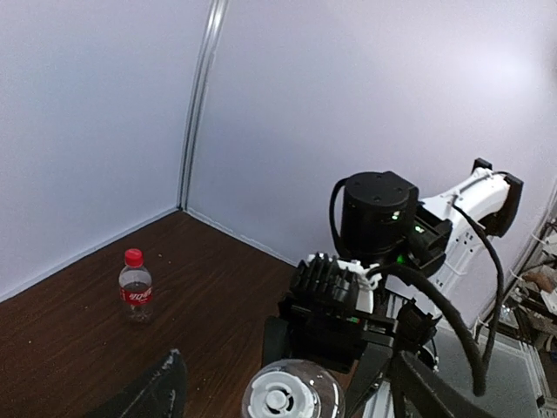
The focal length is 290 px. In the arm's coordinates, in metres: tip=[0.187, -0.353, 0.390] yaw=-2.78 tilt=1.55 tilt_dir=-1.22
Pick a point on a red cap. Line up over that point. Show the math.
Red cap: pixel (134, 256)
Spot straight below the gripper: below the picture
Offset right in the picture ~ -0.214 m
Offset up in the picture ~ 0.302 m
Picture right, in the arm's axes = (cos(yaw), sin(yaw)) = (cos(-2.78), sin(-2.78)) = (-0.935, -0.354)
Picture up, in the arm's axes = (-sin(yaw), cos(yaw)) = (0.354, -0.935)
Move = offset right * picture right + offset up * picture up = -0.214 * (-0.935, -0.354) + 0.302 * (0.354, -0.935) = (0.307, -0.207) m
New position = tip + move = (0.187, -0.353) + (0.307, -0.207) = (0.494, -0.560) m
Length of the move = sqrt(0.307**2 + (-0.207)**2) = 0.370 m
Lined up already (within 0.02 m)? 0.370 >= 0.02, so no
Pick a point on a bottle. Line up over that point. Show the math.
Bottle: pixel (136, 282)
Spot straight below the gripper: below the picture
Offset right in the picture ~ -0.211 m
Offset up in the picture ~ 0.294 m
Picture right, in the arm's axes = (cos(yaw), sin(yaw)) = (cos(-2.78), sin(-2.78)) = (-0.935, -0.354)
Picture up, in the arm's axes = (-sin(yaw), cos(yaw)) = (0.354, -0.935)
Move = offset right * picture right + offset up * picture up = -0.211 * (-0.935, -0.354) + 0.294 * (0.354, -0.935) = (0.301, -0.200) m
New position = tip + move = (0.187, -0.353) + (0.301, -0.200) = (0.488, -0.553) m
Length of the move = sqrt(0.301**2 + (-0.200)**2) = 0.361 m
Lined up already (within 0.02 m)? 0.361 >= 0.02, so no
